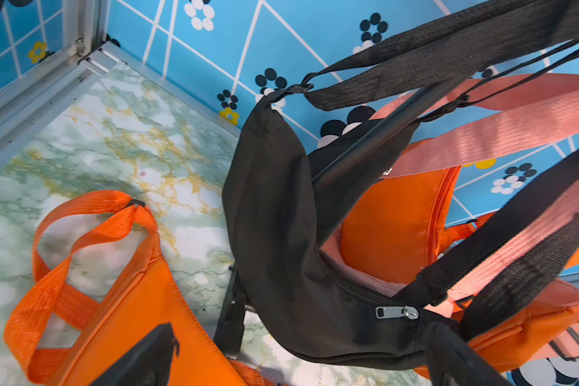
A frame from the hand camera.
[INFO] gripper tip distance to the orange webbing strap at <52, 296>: 270 millimetres
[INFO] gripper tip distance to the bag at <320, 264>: 179 millimetres
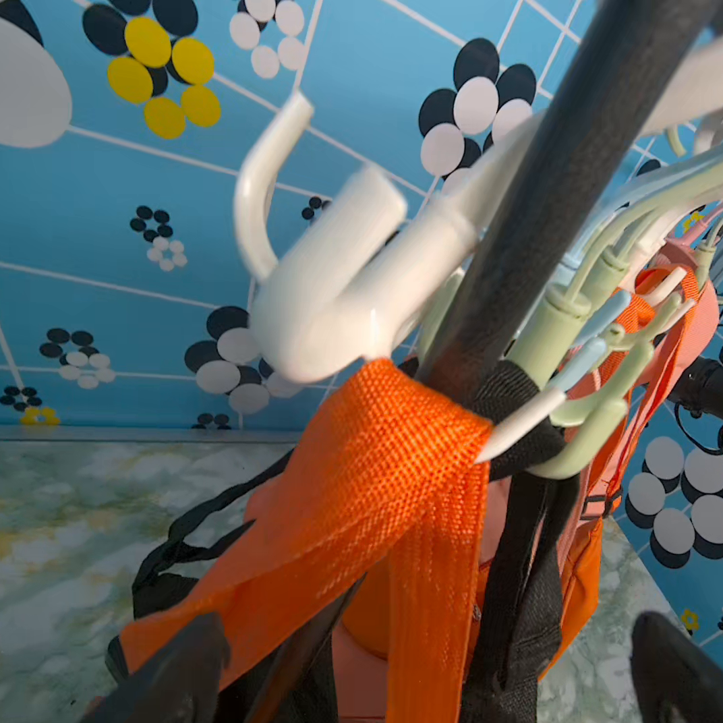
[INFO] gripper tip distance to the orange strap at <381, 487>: 30 millimetres
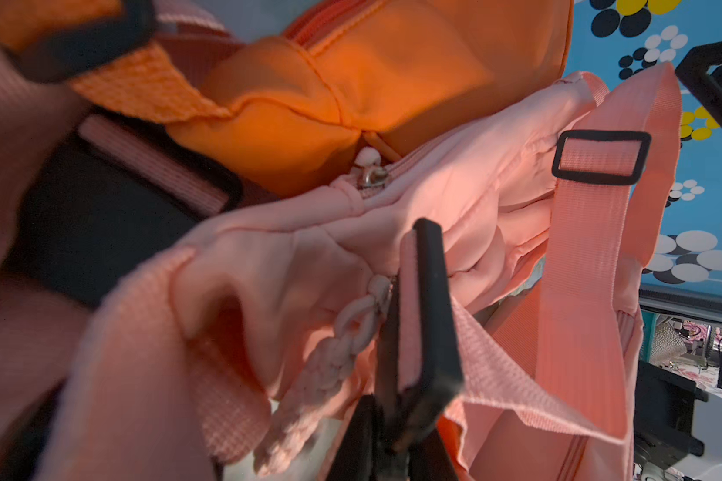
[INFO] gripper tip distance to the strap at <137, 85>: 104 millimetres
